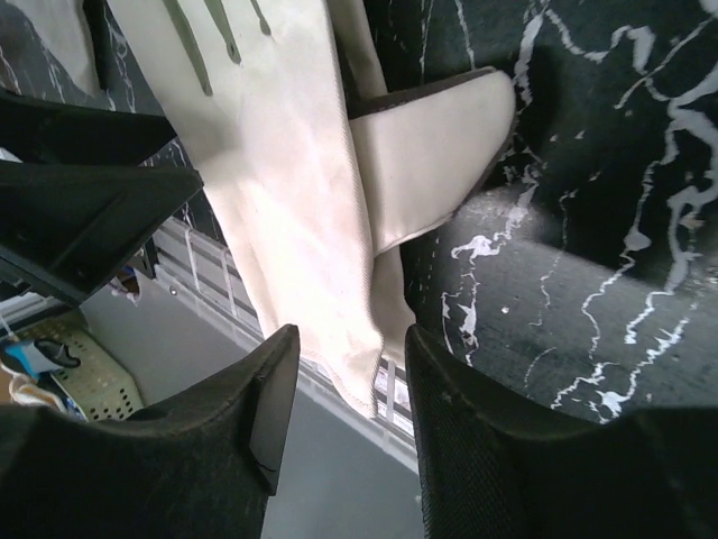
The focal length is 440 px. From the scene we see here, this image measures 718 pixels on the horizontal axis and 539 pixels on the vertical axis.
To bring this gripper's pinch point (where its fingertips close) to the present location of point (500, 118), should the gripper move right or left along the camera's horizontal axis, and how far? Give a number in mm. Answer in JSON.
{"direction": "right", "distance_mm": 48}

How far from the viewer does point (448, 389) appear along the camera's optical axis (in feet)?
0.289

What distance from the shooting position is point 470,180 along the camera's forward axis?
15.1 centimetres

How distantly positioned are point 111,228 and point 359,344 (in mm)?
132

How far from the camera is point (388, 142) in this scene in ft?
0.514

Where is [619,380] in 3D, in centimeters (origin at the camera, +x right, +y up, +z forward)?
(10.1, -4.1, 16.9)

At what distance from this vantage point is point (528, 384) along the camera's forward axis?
0.199 metres

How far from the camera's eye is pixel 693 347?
0.146 meters

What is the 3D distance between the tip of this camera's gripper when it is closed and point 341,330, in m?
0.070

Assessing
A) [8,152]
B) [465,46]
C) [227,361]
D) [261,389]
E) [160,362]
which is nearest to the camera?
[261,389]

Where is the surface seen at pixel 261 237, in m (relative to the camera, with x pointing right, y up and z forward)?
(-0.057, 0.021, 0.255)

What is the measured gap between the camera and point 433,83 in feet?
0.514

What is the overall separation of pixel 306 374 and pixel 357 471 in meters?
0.085

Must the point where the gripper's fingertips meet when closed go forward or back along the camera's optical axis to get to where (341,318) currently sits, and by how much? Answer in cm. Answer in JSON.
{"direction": "forward", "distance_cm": 6.3}

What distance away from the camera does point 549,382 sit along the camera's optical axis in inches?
7.51

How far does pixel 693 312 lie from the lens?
0.465 ft

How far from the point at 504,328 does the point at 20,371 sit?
74.3 cm

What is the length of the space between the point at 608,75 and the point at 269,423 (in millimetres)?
134

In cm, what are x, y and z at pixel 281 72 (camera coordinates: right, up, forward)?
(-3.2, 8.2, 17.7)

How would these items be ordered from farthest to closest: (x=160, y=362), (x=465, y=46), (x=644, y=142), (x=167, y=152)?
(x=160, y=362) > (x=167, y=152) > (x=465, y=46) > (x=644, y=142)

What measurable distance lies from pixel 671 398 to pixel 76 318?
2.797 feet

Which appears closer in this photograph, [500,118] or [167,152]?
[500,118]

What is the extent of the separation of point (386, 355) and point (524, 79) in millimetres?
156

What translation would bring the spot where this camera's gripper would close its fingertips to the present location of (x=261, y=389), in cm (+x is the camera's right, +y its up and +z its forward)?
(-1.7, -0.4, -6.0)

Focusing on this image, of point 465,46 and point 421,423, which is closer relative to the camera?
point 421,423

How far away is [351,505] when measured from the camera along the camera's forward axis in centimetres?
36.8

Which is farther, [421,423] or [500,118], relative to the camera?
[500,118]
